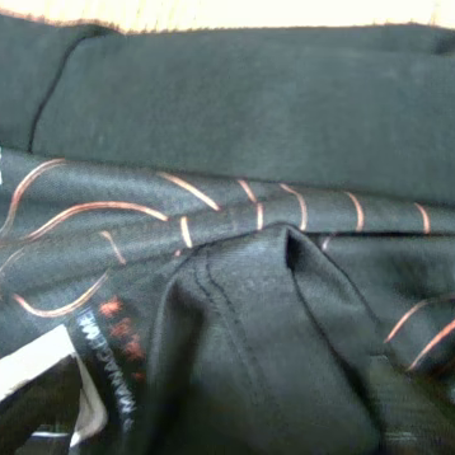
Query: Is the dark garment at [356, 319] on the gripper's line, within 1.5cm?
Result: Nope
